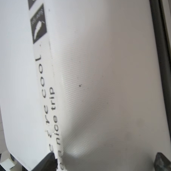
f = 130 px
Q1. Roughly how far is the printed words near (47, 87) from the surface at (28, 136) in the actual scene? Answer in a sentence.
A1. A string stretched from the printed words near (47, 87) to the surface at (28, 136) would measure 8.7 centimeters.

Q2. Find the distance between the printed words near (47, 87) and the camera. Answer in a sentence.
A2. From the viewpoint of this photo, the printed words near (47, 87) are 9.9 centimeters away.

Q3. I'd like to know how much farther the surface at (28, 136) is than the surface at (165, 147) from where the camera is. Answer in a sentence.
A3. The distance from the camera to the surface at (28, 136) minus the distance to the surface at (165, 147) comes out to 5.6 centimeters.

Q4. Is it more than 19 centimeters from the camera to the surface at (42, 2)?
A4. No

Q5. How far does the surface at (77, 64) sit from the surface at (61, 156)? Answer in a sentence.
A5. Between the surface at (61, 156) and the surface at (77, 64), the distance is 6.3 centimeters.

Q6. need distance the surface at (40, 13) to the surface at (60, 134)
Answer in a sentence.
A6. The surface at (40, 13) and the surface at (60, 134) sit about 8.0 centimeters from each other.

